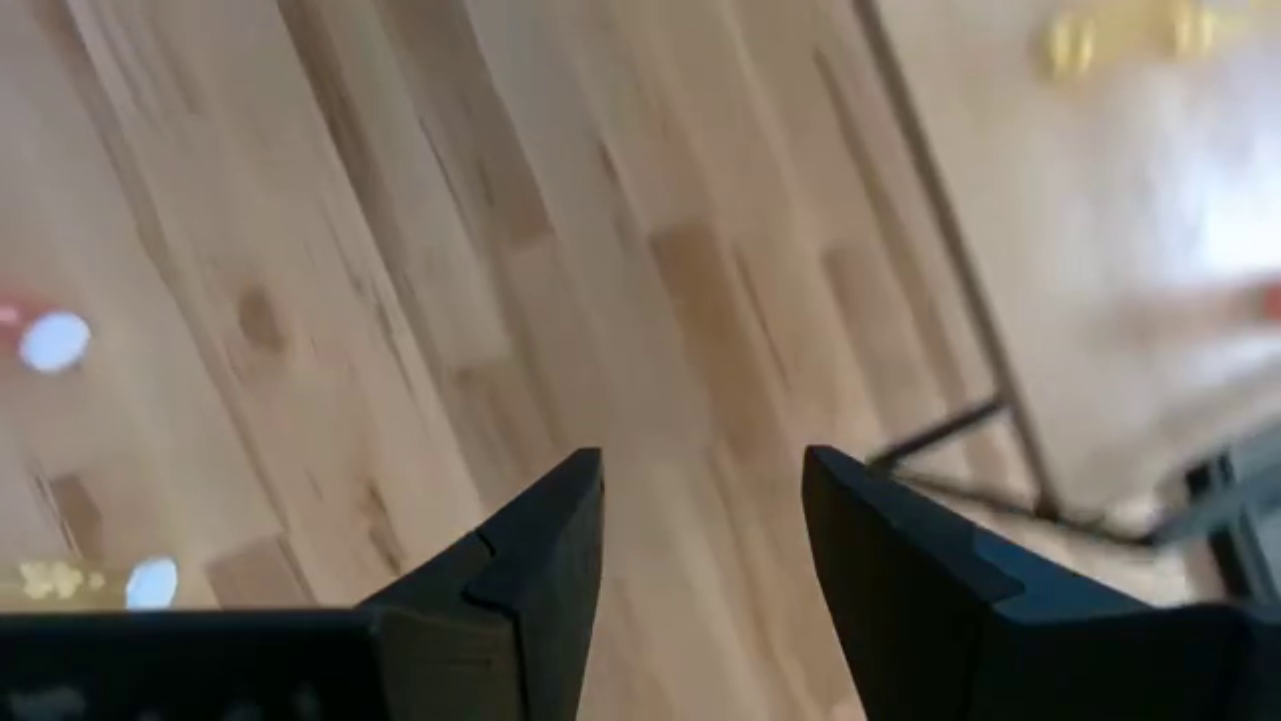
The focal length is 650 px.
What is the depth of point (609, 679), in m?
0.35
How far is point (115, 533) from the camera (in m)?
0.30
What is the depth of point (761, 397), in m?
0.36
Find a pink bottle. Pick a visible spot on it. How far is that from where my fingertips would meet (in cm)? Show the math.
Where the fingertips would meet: at (717, 471), depth ~ 10.9 cm
Pink bottle: at (47, 333), depth ~ 29.4 cm
Ahead = object depth - fingertip depth = 29.4 - 10.9 = 18.5 cm
Right of the fingertips ~ -28.9 cm
Down from the fingertips ~ -3.1 cm
Straight-line distance = sqrt(ahead**2 + right**2 + down**2) = sqrt(18.5**2 + (-28.9)**2 + (-3.1)**2) = 34.5 cm
